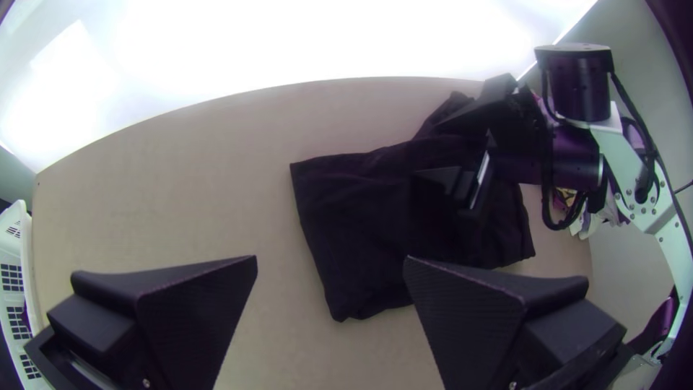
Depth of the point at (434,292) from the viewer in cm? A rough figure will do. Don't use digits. eight centimetres
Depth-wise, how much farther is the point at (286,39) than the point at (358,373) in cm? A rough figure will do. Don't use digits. twenty-three centimetres
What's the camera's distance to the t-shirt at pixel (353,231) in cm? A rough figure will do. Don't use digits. twenty-seven centimetres
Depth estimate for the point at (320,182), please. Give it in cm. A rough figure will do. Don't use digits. twenty-eight centimetres
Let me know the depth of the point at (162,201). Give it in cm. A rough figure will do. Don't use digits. twenty-six centimetres
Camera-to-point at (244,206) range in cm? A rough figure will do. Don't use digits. twenty-eight centimetres
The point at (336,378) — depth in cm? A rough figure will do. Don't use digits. twenty-four centimetres
